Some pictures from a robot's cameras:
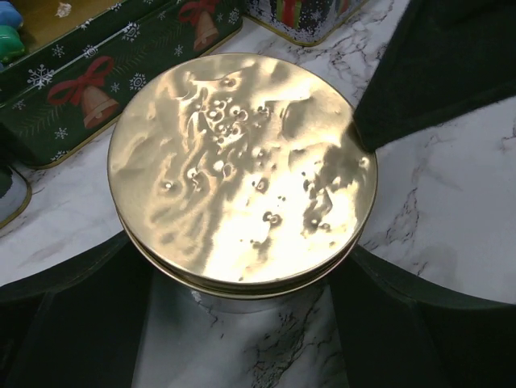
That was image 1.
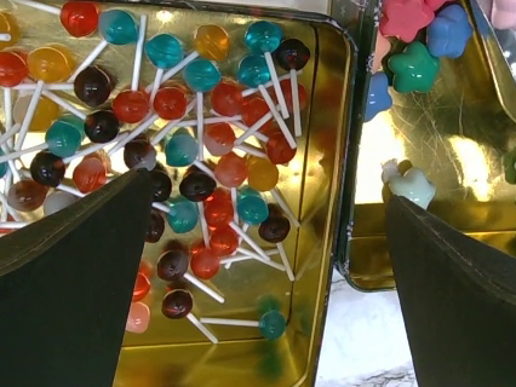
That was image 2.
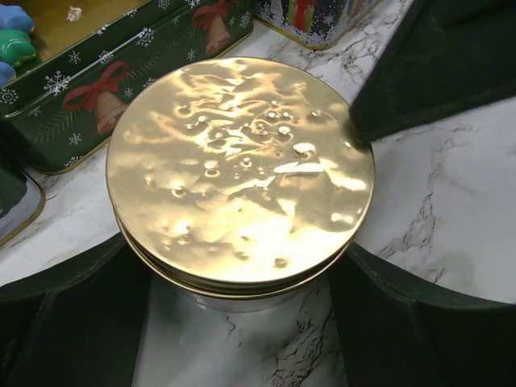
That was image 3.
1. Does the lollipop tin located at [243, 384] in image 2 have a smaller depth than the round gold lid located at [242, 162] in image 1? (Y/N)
N.
